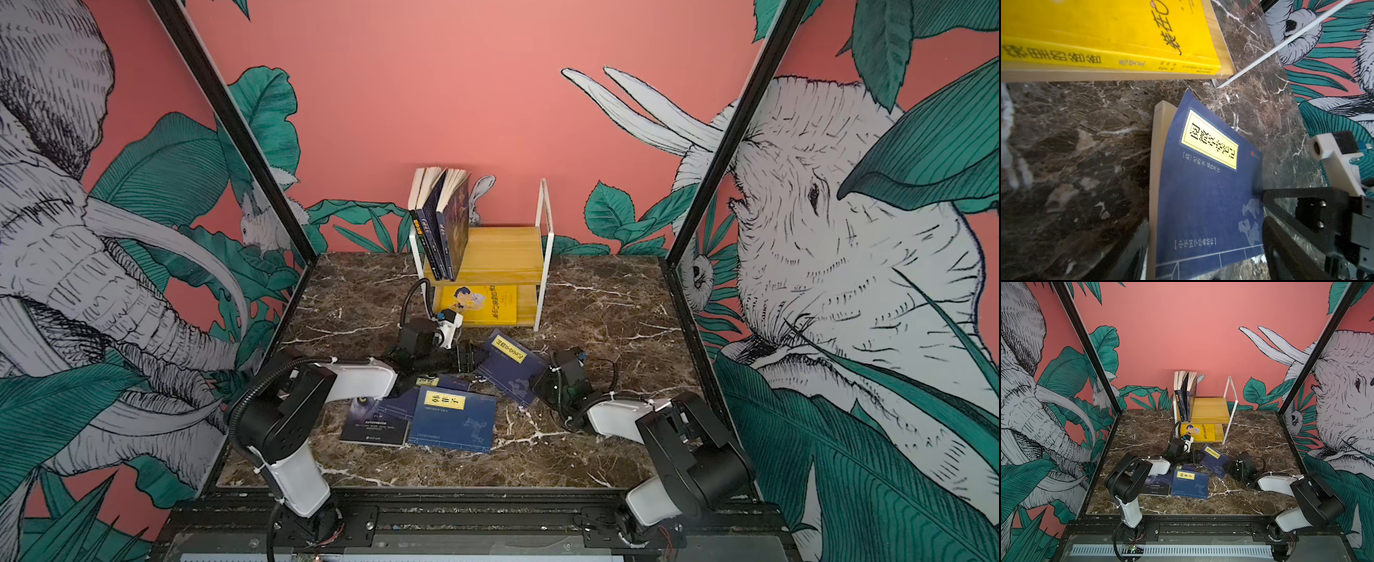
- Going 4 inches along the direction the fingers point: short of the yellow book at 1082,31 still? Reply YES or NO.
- NO
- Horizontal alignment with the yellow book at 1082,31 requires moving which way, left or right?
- left
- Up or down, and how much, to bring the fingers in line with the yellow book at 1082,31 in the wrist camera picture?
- up by 3.8 inches
